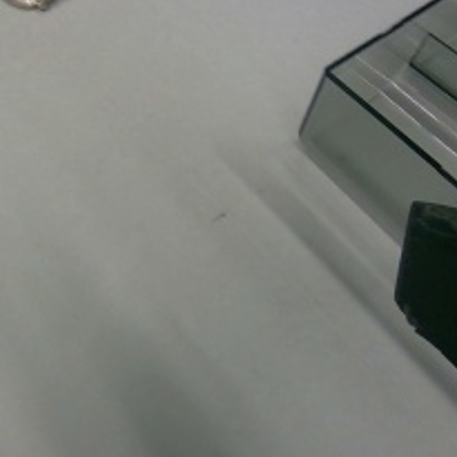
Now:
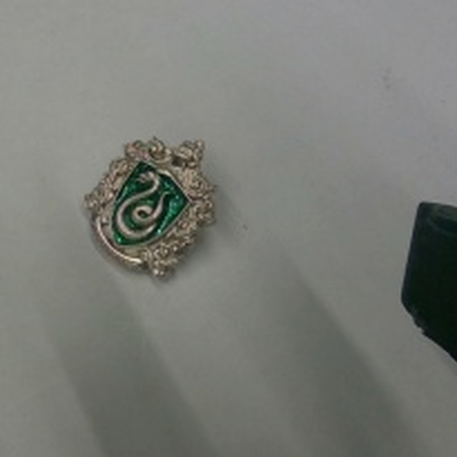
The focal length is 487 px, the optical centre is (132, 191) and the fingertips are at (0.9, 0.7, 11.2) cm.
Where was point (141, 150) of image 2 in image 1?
out of view
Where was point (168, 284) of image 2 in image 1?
[46, 11]
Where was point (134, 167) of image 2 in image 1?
out of view
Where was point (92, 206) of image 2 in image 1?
out of view
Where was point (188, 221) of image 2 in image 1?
out of view
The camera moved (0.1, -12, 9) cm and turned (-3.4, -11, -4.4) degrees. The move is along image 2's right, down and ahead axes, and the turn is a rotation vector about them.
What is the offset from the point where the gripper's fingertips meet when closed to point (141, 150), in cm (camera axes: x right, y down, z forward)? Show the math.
In image 1: out of view, so can't triangulate
Estimated depth ≈ 13.1 cm
Right of the camera = (x − centre x) × depth / focal length = (141 − 132) × 13.1 / 487 = 0.2 cm
Down from the camera = (y − centre y) × depth / focal length = (150 − 191) × 13.1 / 487 = -1.1 cm
Offset = (right, down, depth) − fingertips = (0.2, -1.1, 13.1) − (0.9, 0.7, 11.2) = (-0.7, -1.8, 1.9) cm
Would closing now pinch that exact spot? no
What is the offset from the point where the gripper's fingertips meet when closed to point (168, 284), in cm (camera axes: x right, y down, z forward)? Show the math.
In image 1: (46, 11)
Lens distortion: small
Without the rotation = (46, 11) rotated by (3.4, 11, 4.4) degrees = (155, -23)
Parallax in y = -23 − 284 = -307 px
Pixels from centre = -23 − 191 = -214 px
Depth = (focal length × move down − pixels from centre × move ahead) / parallax = (487 × (-12) − (-214) × 9) / (-307) = (-5844 − (-1926)) / (-307) = -3918 / (-307) = 12.8 cm
Right of the camera = (x − centre x) × depth / focal length = (168 − 132) × 12.8 / 487 = 0.9 cm
Down from the camera = (y − centre y) × depth / focal length = (284 − 191) × 12.8 / 487 = 2.4 cm
Offset = (right, down, depth) − fingertips = (0.9, 2.4, 12.8) − (0.9, 0.7, 11.2) = (0.0, 1.7, 1.6) cm
Would closing now pinch that exact spot? no
